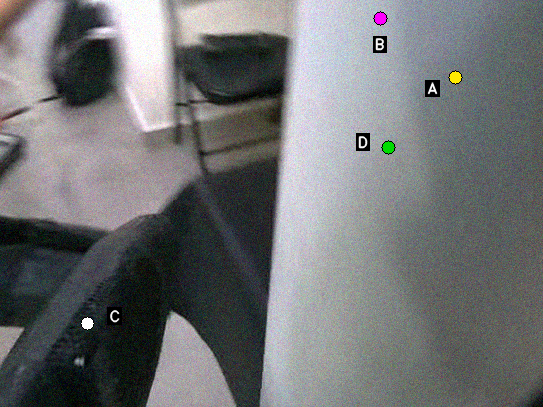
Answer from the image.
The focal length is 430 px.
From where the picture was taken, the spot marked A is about 6.0 cm away.
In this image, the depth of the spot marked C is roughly 6.3 cm.
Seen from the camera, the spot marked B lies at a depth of 6.2 cm.
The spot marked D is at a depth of 6.9 cm.
